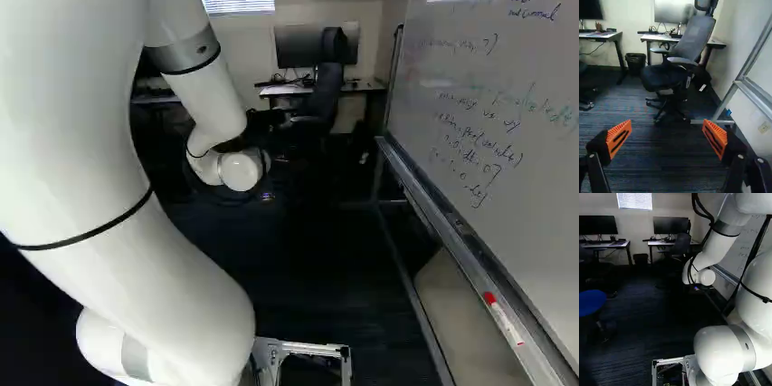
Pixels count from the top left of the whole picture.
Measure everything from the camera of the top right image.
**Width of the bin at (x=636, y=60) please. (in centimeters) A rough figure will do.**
Around 33 cm across.

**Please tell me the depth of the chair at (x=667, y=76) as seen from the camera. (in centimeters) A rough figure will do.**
It's about 99 cm away.

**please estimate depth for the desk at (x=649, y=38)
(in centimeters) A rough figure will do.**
It's roughly 136 cm from the lens.

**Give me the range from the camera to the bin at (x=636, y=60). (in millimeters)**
1796 mm.

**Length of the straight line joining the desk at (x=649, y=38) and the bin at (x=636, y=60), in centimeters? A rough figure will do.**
roughly 56 cm

